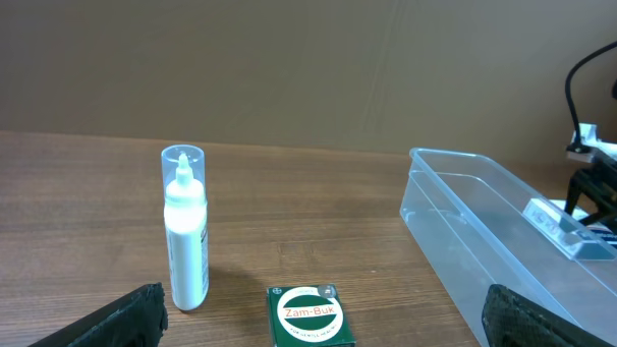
Horizontally, the gripper falls on this side of the small green Zam-Buk box at x=313, y=340 in the photo: right
Going from the small green Zam-Buk box at x=313, y=340 to the container at x=582, y=271 in camera left/right, up/down and forward/back terms: 273 mm to the right, 32 mm up and 79 mm forward.
